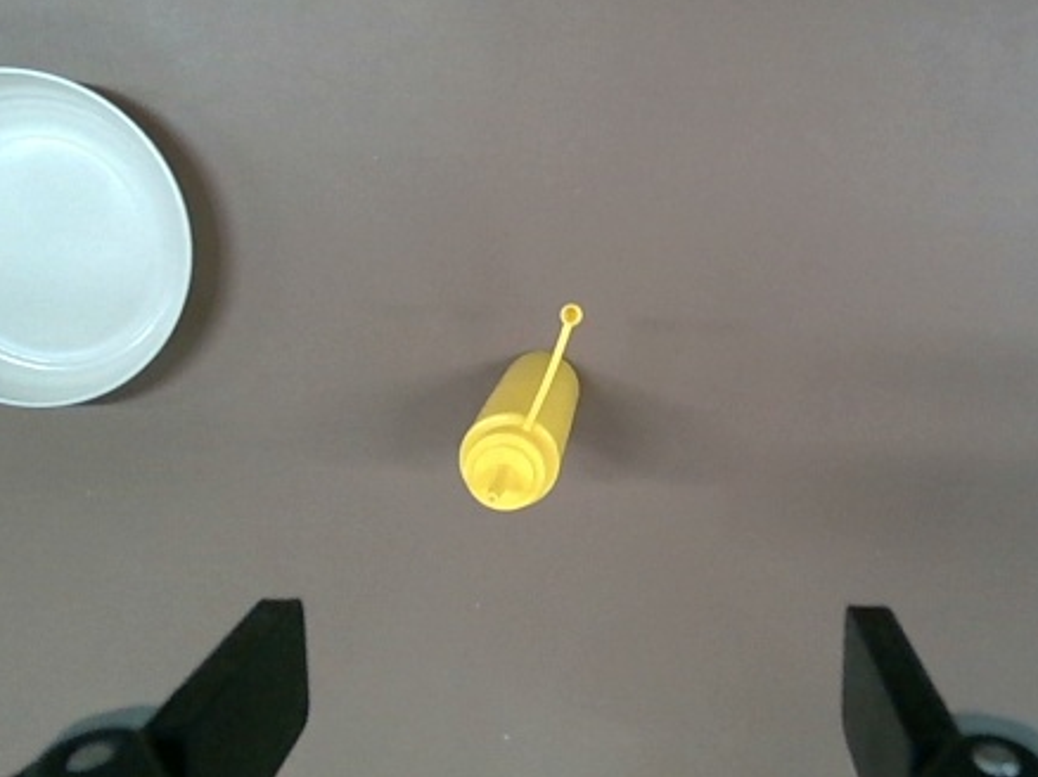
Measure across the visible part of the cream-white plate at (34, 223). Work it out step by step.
Physical span ≈ 19.9 cm
Edges: (35, 72), (35, 406)
Span in the image = 406 - 72 = 334 px
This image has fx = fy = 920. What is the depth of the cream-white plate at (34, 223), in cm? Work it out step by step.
Depth = focal length * physical span / span in the image = 920 * 19.9 / 334 = 54.8 cm
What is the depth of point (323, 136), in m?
0.545
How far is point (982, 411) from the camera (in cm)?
57.5
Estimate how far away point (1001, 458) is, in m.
0.580
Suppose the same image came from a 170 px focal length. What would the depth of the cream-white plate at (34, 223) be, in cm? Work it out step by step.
Depth = focal length * physical span / span in the image = 170 * 19.9 / 334 = 10.1 cm
